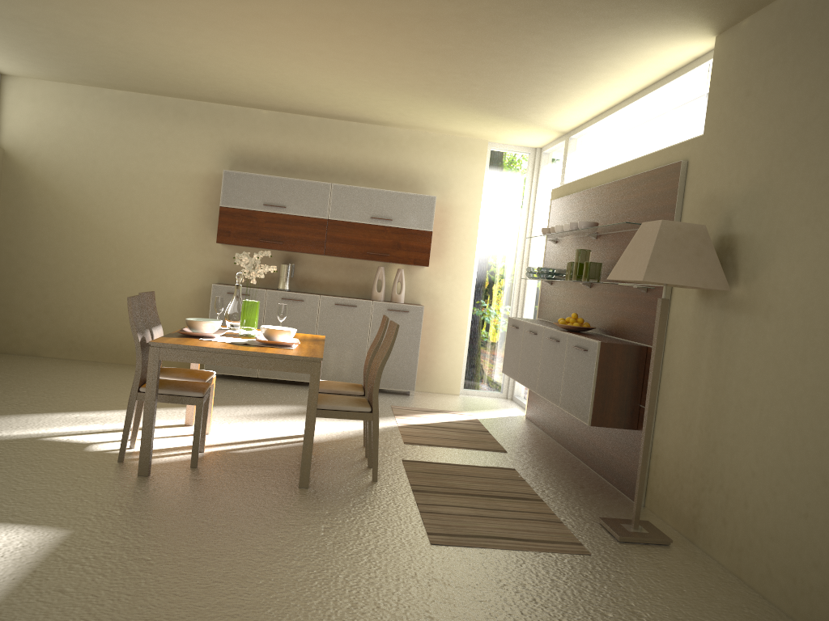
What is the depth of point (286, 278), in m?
7.89
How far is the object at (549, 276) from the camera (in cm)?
652.5
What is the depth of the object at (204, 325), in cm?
469.7
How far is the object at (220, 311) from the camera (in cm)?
527.5
